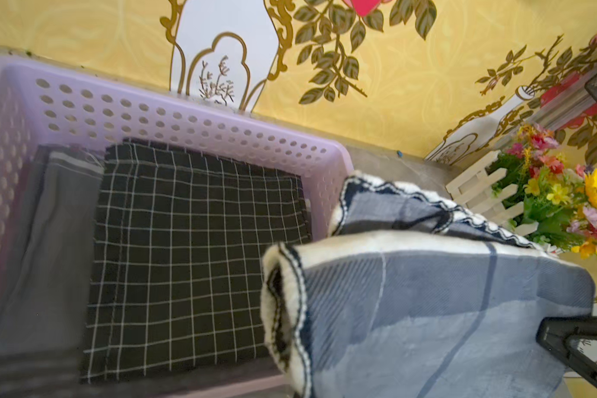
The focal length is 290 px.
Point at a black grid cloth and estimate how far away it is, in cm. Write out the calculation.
Position in the image: (194, 211)
Edge pixels: (189, 369), (210, 155)
Span in the image = √((210 - 189)² + (369 - 155)²) = 215 px
Actual span ≈ 21.0 cm
Distance = focal length · actual span / span in the image = 290 · 21.0 / 215 = 28.3 cm
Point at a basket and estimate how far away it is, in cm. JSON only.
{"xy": [30, 105], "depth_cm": 25.3}
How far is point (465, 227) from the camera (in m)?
0.136
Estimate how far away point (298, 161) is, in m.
0.390
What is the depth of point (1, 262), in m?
0.220
